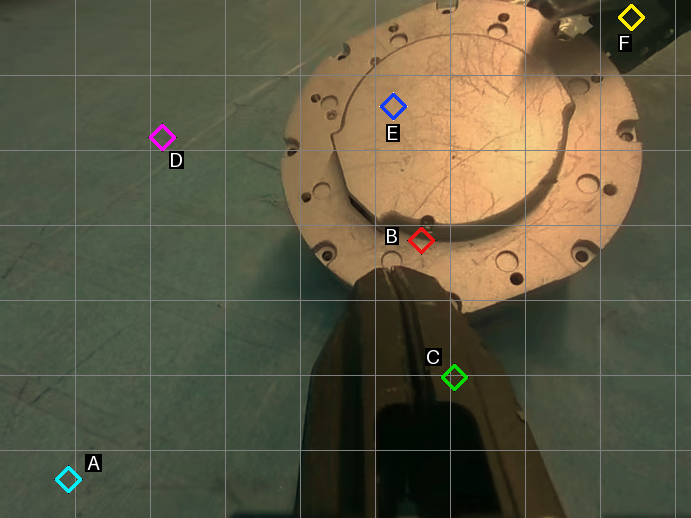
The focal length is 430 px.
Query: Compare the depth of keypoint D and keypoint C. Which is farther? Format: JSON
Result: {"answer": "keypoint D"}
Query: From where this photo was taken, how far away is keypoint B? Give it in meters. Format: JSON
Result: {"answer_m": 0.109}
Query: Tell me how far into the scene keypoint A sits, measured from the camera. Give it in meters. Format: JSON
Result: {"answer_m": 0.100}
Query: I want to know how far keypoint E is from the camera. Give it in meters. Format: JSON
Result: {"answer_m": 0.119}
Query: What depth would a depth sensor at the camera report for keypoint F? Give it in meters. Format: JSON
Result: {"answer_m": 0.123}
